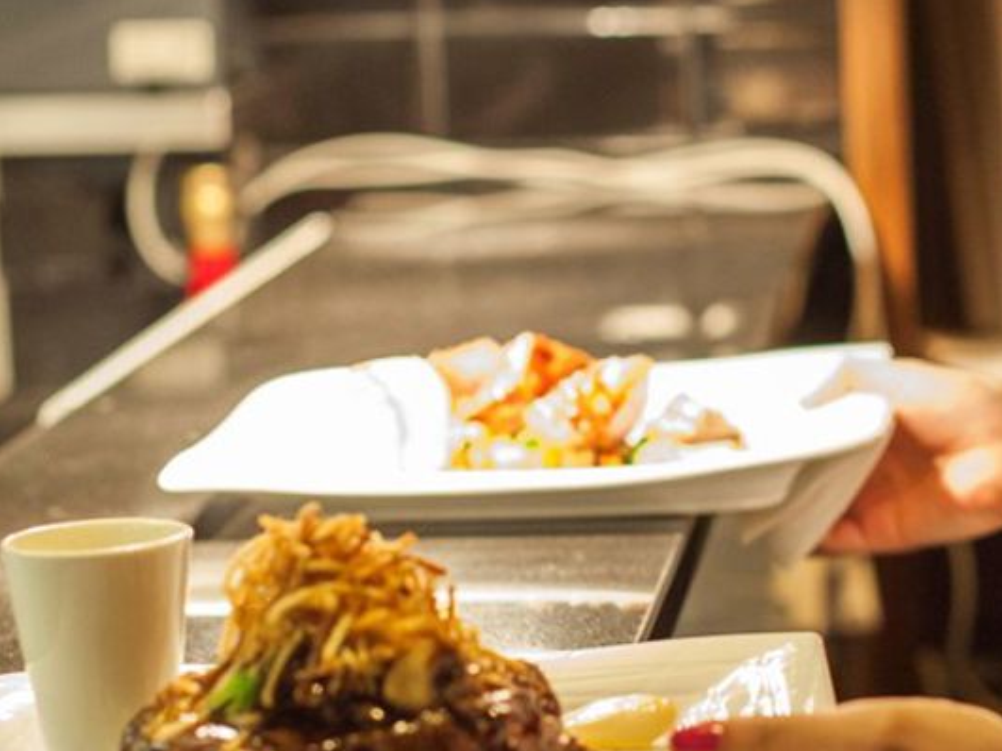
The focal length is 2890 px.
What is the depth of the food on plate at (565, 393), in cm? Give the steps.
Edge pixels: (449, 430), (739, 430)
Real size ≈ 17.9 cm
Apparent size = 739 - 449 = 290 px
Distance from the camera = focal length × real size / apparent size = 2890 × 17.9 / 290 = 178.4 cm
